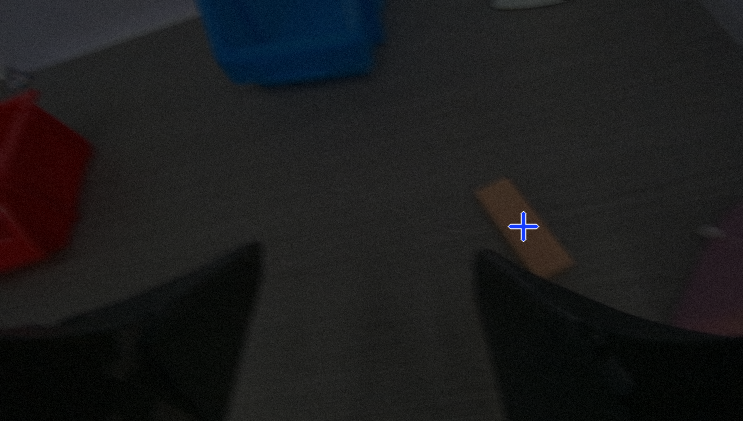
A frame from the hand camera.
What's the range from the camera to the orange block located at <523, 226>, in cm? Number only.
25.1
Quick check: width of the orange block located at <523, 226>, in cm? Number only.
2.8
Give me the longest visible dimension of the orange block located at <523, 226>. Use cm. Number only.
7.4
